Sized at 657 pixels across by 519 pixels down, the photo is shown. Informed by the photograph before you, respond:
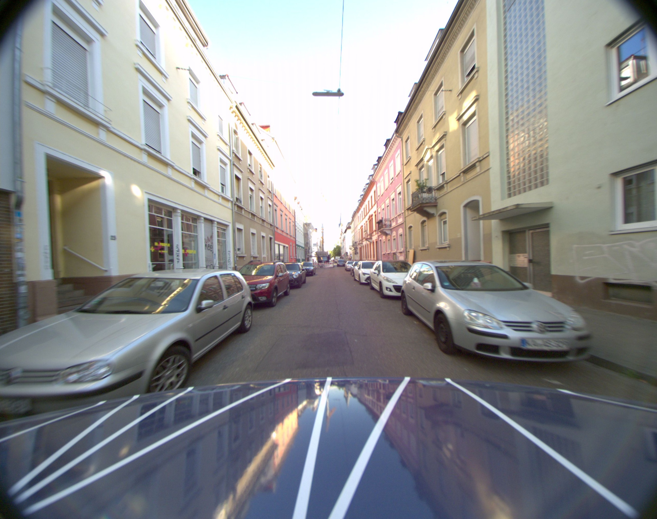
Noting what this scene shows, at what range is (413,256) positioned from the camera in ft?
54.3

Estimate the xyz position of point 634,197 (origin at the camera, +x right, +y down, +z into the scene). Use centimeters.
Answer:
(640, -135, 485)

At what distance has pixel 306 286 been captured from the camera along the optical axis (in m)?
14.9

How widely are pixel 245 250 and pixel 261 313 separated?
922 centimetres

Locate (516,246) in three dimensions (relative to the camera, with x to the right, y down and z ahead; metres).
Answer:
(6.38, -0.54, 7.87)

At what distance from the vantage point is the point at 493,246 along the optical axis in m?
8.53

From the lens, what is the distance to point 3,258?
4.18 metres

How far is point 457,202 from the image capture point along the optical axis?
10.8m

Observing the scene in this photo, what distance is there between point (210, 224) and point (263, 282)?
602cm

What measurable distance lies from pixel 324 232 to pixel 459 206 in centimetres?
5193

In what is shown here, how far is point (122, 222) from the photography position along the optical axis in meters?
6.62

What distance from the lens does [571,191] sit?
5689 mm

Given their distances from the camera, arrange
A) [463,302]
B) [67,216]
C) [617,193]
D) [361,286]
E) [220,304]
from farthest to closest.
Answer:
1. [361,286]
2. [67,216]
3. [617,193]
4. [220,304]
5. [463,302]

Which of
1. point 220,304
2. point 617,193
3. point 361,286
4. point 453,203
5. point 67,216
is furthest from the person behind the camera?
point 361,286

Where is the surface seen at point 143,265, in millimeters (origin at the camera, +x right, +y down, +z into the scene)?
(-5887, 95, 7290)

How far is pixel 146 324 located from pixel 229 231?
11.3 meters

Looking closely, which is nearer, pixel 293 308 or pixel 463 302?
pixel 463 302

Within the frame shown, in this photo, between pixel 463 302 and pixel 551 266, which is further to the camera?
pixel 551 266

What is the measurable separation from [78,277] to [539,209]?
12.3 m

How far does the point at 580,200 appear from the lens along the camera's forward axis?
18.0ft

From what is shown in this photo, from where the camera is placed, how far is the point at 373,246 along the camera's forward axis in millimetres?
33928

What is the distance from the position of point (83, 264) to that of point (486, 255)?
1288cm

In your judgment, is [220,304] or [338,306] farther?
[338,306]
